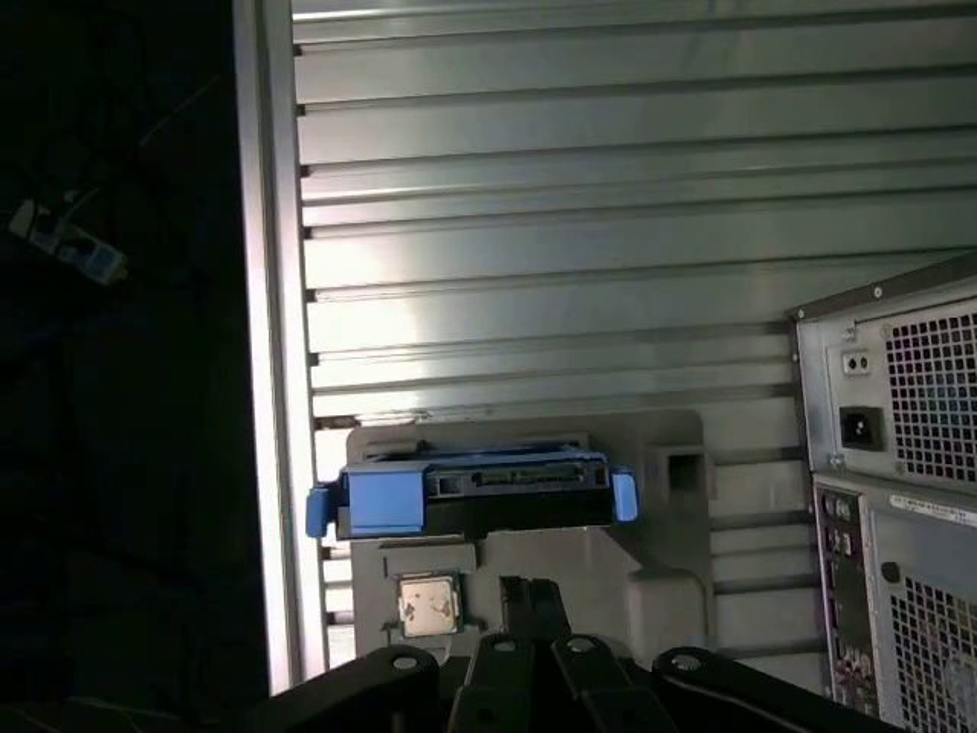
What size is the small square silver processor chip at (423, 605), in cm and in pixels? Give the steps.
Physical size ≈ 3.4 cm
Edge pixels: (398, 608), (458, 603)
Size in pixels = sqrt((458 - 398)^2 + (608 - 603)^2) = 60 px
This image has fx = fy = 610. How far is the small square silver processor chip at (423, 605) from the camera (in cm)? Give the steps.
Depth = focal length * physical size / size in pixels = 610 * 3.4 / 60 = 34.6 cm
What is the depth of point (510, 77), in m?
0.384
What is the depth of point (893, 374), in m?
0.305
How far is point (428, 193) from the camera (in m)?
0.381
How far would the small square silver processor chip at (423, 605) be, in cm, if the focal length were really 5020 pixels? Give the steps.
Depth = focal length * physical size / size in pixels = 5020 * 3.4 / 60 = 284.5 cm
